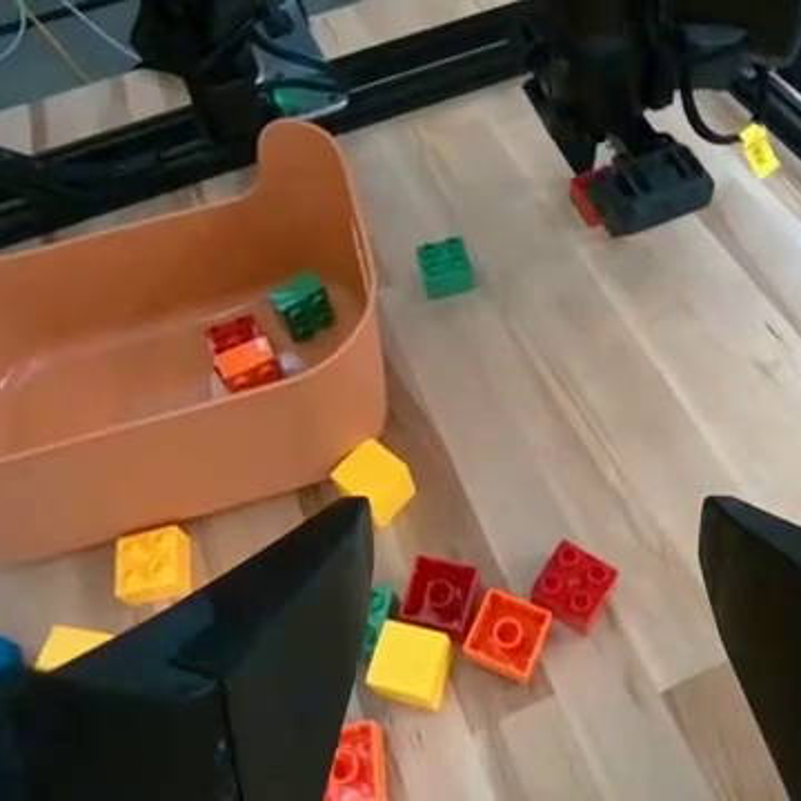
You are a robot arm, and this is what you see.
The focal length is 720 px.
A person facing toward the camera: which side of the red studded block located at (575, 586) is the yellow block located at (406, 677) on for them, left or right? Right
If y coordinates were measured upward from the bottom edge of the photo, which of the small yellow brick located at (370, 475) or the yellow block located at (406, 677) would have the smaller y? The yellow block
With pixel x growing to the right, is the x of the yellow block located at (406, 677) minus the x of the red studded block located at (575, 586) negative or positive? Negative
